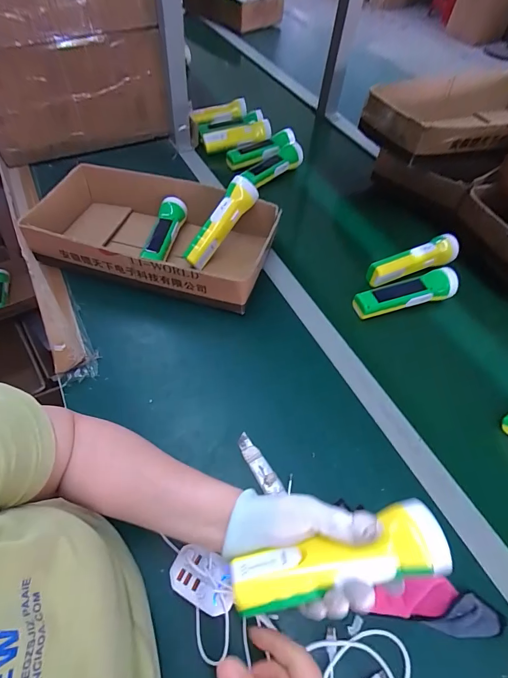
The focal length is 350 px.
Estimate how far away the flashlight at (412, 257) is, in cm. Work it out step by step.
Edge pixels: (367, 281), (458, 243)
Actual span ≈ 18.1 cm
Span in pixels = √((458 - 367)² + (281 - 243)²) = 99 px
Depth = focal length × actual span / span in pixels = 350 × 18.1 / 99 = 64.0 cm
